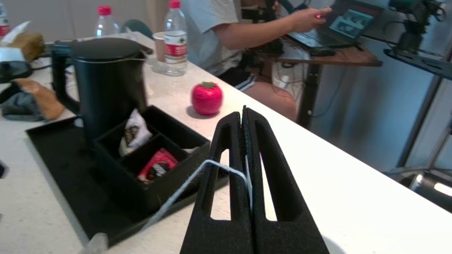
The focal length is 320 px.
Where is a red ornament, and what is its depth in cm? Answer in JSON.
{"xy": [207, 96], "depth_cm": 70.7}
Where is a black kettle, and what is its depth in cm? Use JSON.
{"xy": [108, 58], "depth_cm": 51.2}
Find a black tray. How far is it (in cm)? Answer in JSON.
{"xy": [103, 212], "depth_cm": 46.8}
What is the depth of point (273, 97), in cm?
130.4
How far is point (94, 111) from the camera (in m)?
0.555
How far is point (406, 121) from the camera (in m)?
1.512
